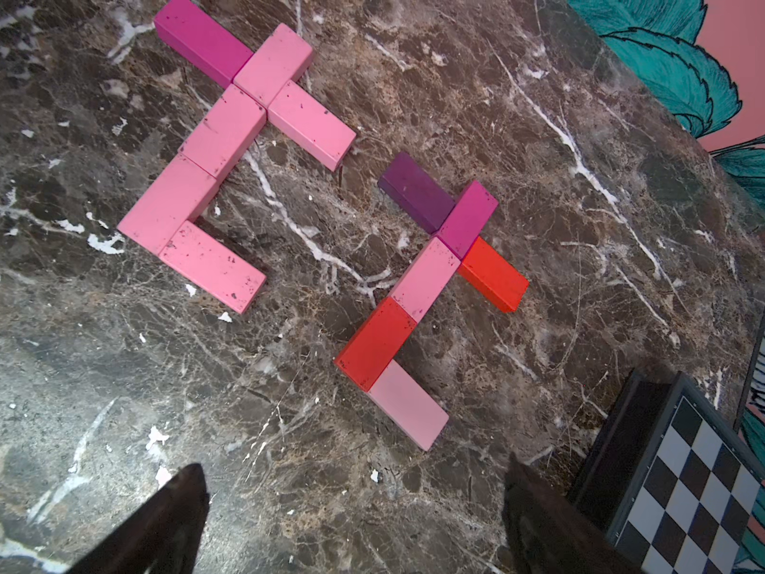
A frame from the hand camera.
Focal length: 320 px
> Give the horizontal offset in the image from the fingertips to the pale pink block at x=397, y=393. Use cm. A rough figure will do. Use a full sentence.
The lateral shift required before the jaws line up with the pale pink block at x=397, y=393 is 3 centimetres to the right.
> How far is it, along the gripper's heading, from the fingertips to the red foot block at x=365, y=357? Use cm. A rough figure will do. Use a full sentence.
The forward distance from the fingertips along the gripper's pointing direction to the red foot block at x=365, y=357 is 12 centimetres.
> Which way is the magenta block at x=190, y=30 from the gripper, left or right? Use a full sentence.
With the gripper as reference, the magenta block at x=190, y=30 sits to the left.
